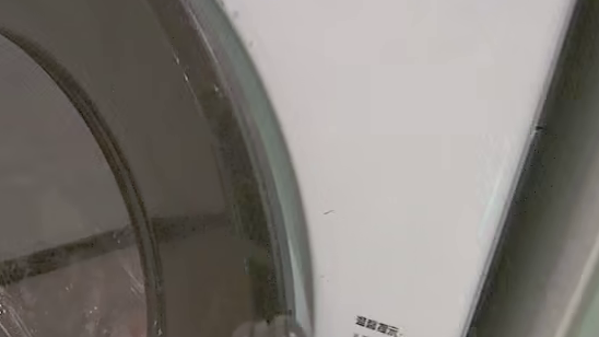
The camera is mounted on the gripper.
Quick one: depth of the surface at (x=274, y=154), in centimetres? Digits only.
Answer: 23.6
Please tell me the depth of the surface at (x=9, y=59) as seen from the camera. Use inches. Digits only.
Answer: 11.7
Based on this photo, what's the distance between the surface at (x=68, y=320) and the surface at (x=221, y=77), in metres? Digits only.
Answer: 0.205
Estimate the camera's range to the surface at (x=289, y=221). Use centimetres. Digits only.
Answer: 23.3
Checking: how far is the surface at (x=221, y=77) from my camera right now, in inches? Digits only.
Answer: 8.8
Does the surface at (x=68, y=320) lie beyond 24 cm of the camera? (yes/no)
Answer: yes
